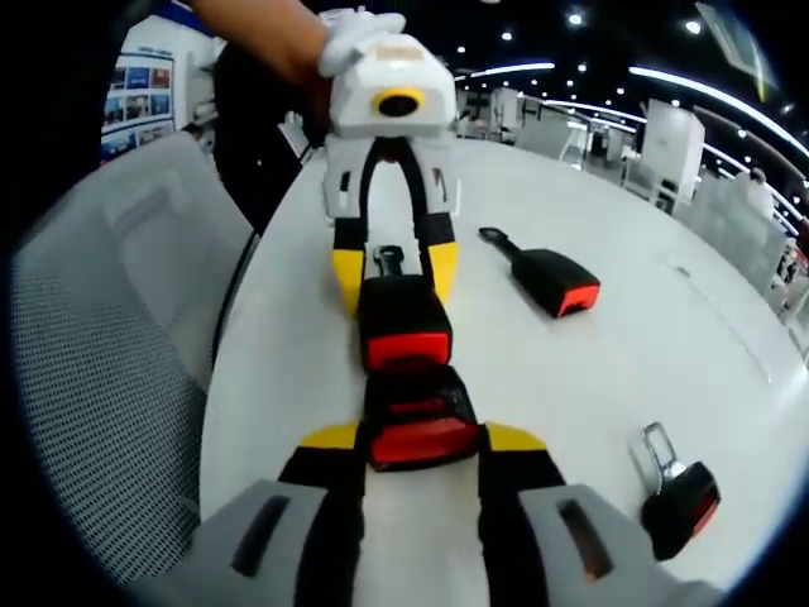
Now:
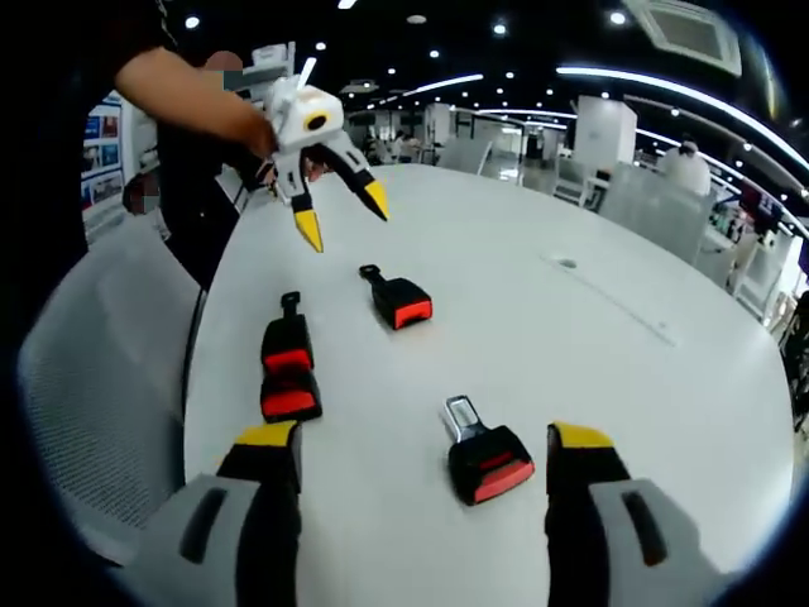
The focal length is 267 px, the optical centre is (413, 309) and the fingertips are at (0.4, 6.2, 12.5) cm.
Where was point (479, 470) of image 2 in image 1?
[691, 520]
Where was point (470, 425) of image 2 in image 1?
[669, 462]
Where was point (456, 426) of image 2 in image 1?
[656, 464]
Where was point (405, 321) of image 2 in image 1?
[568, 308]
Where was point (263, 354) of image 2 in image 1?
[364, 328]
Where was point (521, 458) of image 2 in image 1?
[715, 502]
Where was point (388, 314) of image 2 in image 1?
[546, 294]
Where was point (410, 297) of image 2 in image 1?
[576, 277]
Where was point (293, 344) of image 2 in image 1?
[422, 323]
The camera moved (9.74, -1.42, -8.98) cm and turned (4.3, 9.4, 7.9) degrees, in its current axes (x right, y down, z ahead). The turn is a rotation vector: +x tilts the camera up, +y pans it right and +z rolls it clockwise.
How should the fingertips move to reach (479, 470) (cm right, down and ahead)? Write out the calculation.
Match in image 1: (691, 520)
Lens distortion: too large to triangulate
Depth by eye ~ 14.1 cm
Right of the camera ~ 4.1 cm
Down from the camera ~ 10.0 cm
Offset = (right, down, depth) - fingertips = (4.1, 10.0, 14.1) - (0.4, 6.2, 12.5) = (3.7, 3.8, 1.6) cm
If I closed now, would that point be between the fingertips? no
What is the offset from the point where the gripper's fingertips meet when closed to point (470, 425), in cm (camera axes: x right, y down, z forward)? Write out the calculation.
Match in image 1: (669, 462)
Lens distortion: too large to triangulate
Depth by eye ~ 18.9 cm
Right of the camera ~ 4.4 cm
Down from the camera ~ 9.0 cm
Offset = (right, down, depth) - fingertips = (4.4, 9.0, 18.9) - (0.4, 6.2, 12.5) = (4.0, 2.8, 6.4) cm
If I closed now, would that point be between the fingertips? no
